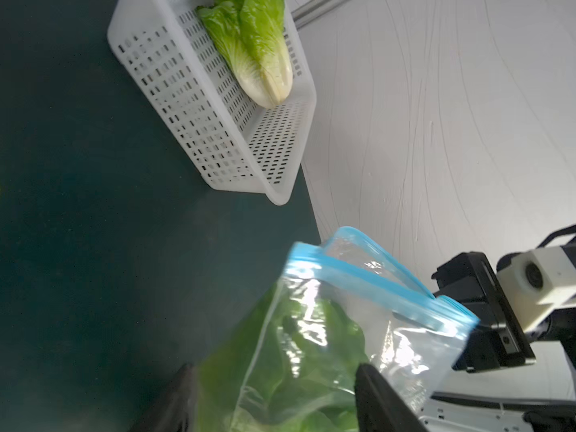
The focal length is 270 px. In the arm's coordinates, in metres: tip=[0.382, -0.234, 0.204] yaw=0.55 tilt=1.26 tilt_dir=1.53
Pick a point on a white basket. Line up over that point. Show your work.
White basket: at (188, 117)
Spot straight below the gripper: (36, 371)
Error right in the picture ≈ 0.040 m
Error up in the picture ≈ 0.217 m
Picture right, in the arm's axes = (cos(yaw), sin(yaw)) = (cos(0.55), sin(0.55)) = (0.853, 0.523)
Picture up, in the arm's axes = (-sin(yaw), cos(yaw)) = (-0.523, 0.853)
Move = error right * picture right + error up * picture up = 0.040 * (0.853, 0.523) + 0.217 * (-0.523, 0.853) = (-0.079, 0.206) m
New position = tip + move = (0.382, -0.234) + (-0.079, 0.206) = (0.303, -0.028) m
Length of the move = sqrt((-0.079)^2 + 0.206^2) = 0.221 m
Lined up already (within 0.02 m)? 0.221 >= 0.02, so no
